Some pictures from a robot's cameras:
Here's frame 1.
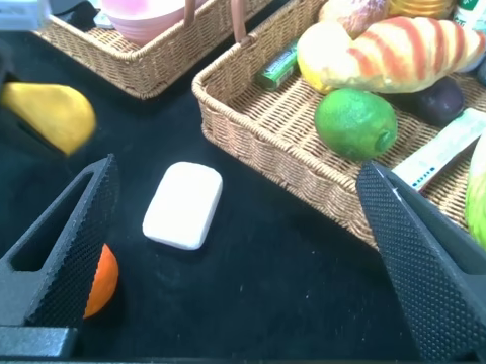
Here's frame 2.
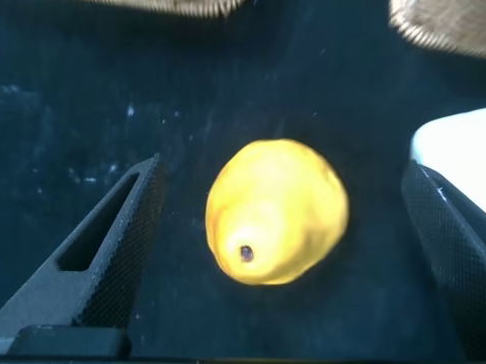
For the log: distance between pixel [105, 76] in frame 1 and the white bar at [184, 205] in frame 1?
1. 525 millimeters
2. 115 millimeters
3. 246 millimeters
3. 246 millimeters
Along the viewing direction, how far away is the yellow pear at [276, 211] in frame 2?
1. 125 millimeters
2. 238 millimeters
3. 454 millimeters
1. 125 millimeters
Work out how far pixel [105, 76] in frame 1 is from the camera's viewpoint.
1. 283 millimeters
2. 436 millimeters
2. 436 millimeters
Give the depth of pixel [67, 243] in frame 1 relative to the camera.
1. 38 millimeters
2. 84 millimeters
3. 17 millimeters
2. 84 millimeters
